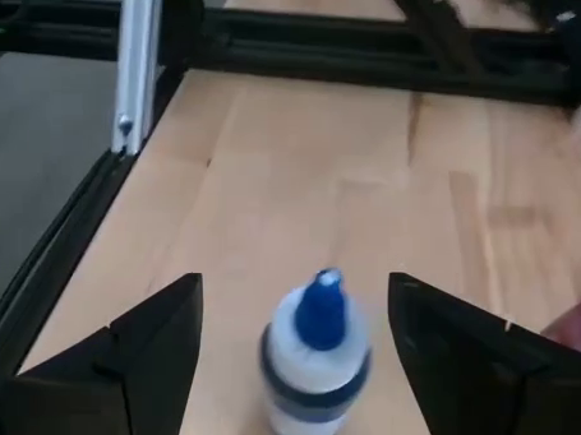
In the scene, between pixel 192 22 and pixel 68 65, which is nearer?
pixel 192 22

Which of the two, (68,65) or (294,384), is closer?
(294,384)

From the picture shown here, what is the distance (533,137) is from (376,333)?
0.20 meters

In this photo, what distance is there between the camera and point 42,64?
69.85 inches

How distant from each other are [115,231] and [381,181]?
0.17 m

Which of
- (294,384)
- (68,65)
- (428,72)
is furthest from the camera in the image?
(68,65)

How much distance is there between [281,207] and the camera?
0.26 metres

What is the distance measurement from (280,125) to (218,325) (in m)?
0.16

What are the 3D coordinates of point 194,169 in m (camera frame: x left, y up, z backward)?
(0.065, 0.033, -0.275)

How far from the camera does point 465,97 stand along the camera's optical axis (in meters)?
0.33

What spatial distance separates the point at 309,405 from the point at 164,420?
54 mm

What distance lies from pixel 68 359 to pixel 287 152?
23.9 centimetres

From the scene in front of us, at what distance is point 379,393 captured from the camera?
19.2 cm

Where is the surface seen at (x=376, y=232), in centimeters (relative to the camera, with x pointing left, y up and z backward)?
(-5.0, -0.9, -24.7)

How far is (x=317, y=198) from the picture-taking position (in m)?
0.26

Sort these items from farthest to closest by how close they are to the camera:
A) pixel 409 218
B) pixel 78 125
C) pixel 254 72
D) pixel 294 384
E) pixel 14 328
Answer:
1. pixel 78 125
2. pixel 254 72
3. pixel 409 218
4. pixel 14 328
5. pixel 294 384

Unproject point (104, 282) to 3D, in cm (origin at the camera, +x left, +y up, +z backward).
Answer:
(10.3, -3.6, -22.1)

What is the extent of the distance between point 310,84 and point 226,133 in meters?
0.09

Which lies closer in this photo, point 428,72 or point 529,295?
point 529,295

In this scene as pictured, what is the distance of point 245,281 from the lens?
0.737 ft

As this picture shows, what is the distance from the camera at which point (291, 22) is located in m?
0.36

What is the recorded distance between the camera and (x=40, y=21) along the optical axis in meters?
0.37

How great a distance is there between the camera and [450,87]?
0.33m
